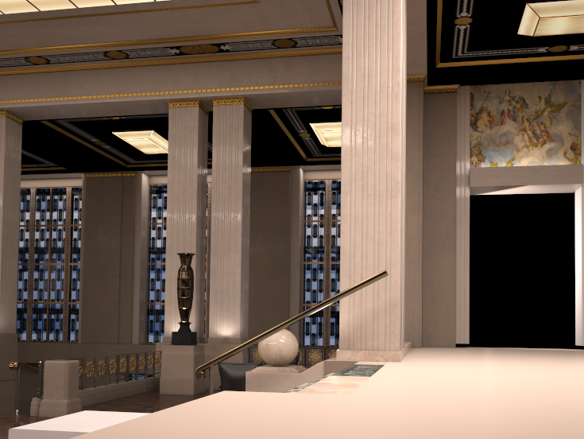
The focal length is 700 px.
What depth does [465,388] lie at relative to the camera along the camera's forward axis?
4.58 m

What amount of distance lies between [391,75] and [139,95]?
8873 millimetres

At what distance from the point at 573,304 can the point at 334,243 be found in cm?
738

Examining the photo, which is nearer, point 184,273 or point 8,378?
point 184,273

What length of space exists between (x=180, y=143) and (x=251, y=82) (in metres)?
2.06

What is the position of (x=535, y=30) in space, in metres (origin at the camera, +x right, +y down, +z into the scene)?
(4.03, -3.10, 12.06)

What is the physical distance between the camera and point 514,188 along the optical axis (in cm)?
1454

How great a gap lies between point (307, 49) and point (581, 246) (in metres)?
6.93

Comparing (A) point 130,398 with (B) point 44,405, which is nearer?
(B) point 44,405

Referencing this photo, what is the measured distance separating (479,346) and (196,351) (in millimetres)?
10659

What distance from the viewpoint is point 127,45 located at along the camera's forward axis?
15.3m

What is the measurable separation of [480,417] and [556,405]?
0.80 meters

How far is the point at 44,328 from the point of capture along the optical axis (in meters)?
23.8

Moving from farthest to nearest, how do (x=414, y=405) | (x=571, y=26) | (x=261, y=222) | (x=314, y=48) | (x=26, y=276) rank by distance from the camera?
(x=26, y=276), (x=261, y=222), (x=314, y=48), (x=571, y=26), (x=414, y=405)

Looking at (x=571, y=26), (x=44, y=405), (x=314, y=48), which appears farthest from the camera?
(x=314, y=48)

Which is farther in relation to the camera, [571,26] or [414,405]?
[571,26]

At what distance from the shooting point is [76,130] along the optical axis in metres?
19.1

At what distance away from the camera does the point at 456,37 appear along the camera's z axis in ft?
42.2

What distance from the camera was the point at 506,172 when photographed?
14.3 meters

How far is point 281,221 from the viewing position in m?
22.0

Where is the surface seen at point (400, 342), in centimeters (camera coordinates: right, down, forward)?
(131, 147, 832)

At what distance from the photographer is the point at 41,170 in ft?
77.7

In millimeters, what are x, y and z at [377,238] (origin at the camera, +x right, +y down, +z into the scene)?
(991, 231, 8195)
